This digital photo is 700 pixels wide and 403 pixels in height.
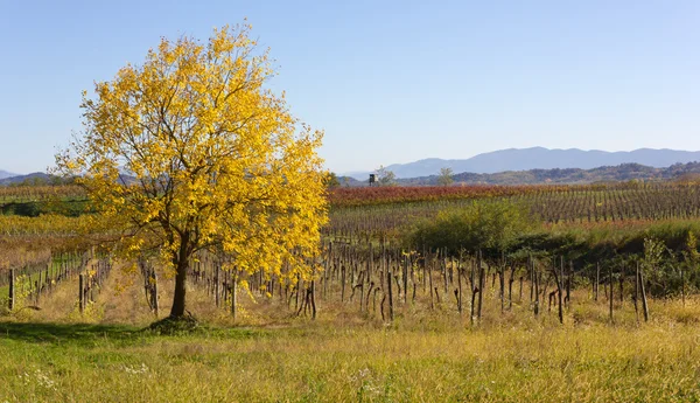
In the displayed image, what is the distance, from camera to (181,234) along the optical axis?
1625 cm

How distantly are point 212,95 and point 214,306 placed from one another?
839 centimetres

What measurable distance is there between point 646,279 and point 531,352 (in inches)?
571

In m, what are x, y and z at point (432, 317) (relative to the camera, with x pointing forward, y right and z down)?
(16.45, 2.36, 3.31)

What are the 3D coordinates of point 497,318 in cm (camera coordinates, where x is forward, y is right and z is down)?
(1630, 419, 331)

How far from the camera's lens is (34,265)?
34.3m

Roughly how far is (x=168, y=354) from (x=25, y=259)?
29.8 meters

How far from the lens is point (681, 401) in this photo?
716 cm

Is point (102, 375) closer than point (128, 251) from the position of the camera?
Yes

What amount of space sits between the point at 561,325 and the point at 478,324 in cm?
209

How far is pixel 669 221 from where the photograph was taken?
99.5 ft

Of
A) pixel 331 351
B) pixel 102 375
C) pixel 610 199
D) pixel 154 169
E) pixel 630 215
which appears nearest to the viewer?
pixel 102 375

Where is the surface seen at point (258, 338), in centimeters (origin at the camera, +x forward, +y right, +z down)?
(1403, -224, 334)

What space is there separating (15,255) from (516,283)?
31.7 meters

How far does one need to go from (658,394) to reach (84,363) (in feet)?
32.3

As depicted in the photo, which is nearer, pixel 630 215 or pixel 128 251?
pixel 128 251

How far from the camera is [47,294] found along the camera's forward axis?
22.5 m

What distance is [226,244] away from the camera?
15.2 meters

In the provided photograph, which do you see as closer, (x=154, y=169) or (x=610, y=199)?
(x=154, y=169)

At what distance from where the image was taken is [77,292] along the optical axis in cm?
2384

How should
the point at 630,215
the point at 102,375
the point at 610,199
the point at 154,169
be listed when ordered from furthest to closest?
the point at 610,199, the point at 630,215, the point at 154,169, the point at 102,375

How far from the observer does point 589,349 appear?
31.3 ft

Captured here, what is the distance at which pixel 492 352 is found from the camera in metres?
9.73
